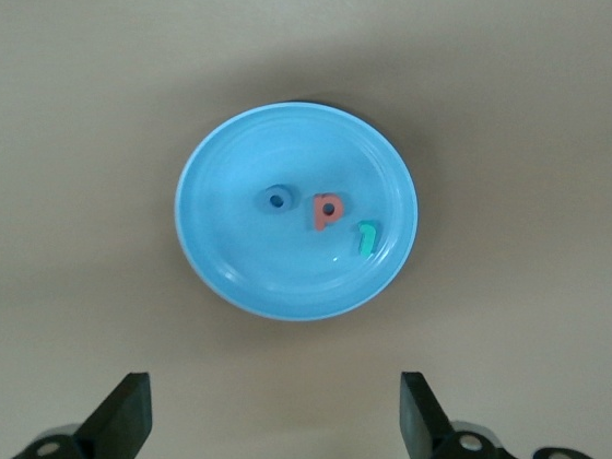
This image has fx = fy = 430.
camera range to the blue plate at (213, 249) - 370 mm
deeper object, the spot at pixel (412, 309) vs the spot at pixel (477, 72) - The spot at pixel (412, 309)
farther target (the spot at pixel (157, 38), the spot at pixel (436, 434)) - The spot at pixel (157, 38)
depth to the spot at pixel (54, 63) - 313 mm
